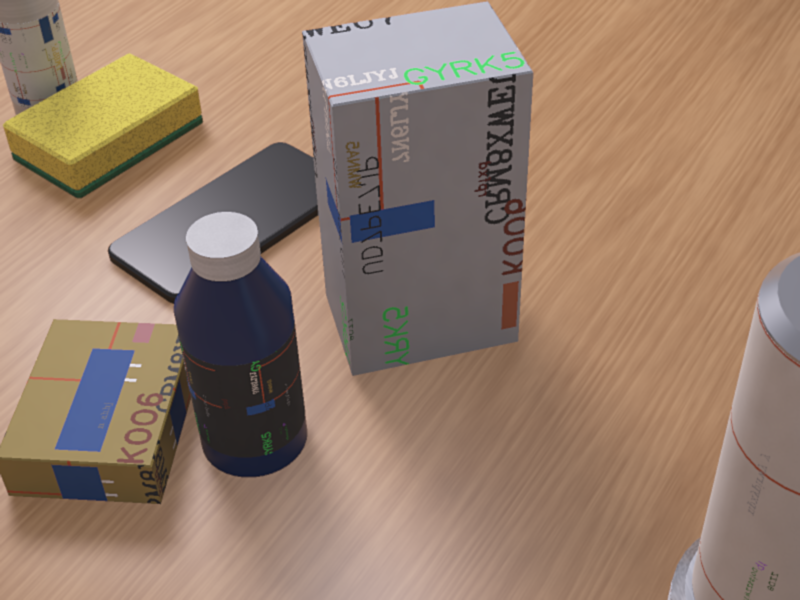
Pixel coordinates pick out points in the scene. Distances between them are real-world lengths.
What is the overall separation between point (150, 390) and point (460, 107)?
0.20 m

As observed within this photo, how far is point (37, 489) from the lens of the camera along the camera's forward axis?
1.882ft

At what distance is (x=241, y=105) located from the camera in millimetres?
816

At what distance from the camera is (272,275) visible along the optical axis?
534mm

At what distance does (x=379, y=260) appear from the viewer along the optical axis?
22.93 inches

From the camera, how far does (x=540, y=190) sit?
74.1 cm

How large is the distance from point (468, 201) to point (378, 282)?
0.197 ft

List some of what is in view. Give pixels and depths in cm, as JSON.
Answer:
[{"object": "sponge", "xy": [103, 124], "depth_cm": 75.4}, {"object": "phone", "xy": [243, 189], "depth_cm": 73.6}]

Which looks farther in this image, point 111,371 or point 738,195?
point 738,195

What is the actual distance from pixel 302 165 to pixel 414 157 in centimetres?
21.6

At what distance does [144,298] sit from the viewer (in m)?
0.68

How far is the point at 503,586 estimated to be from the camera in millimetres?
537

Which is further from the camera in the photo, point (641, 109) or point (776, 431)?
point (641, 109)

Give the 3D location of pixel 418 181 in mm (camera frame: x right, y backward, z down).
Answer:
(8, -557, -54)

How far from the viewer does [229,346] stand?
52.4 centimetres

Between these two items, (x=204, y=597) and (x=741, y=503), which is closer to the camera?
(x=741, y=503)

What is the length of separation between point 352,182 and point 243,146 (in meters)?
0.25

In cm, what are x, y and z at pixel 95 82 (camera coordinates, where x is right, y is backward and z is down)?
(-19.6, -78.9, -14.0)
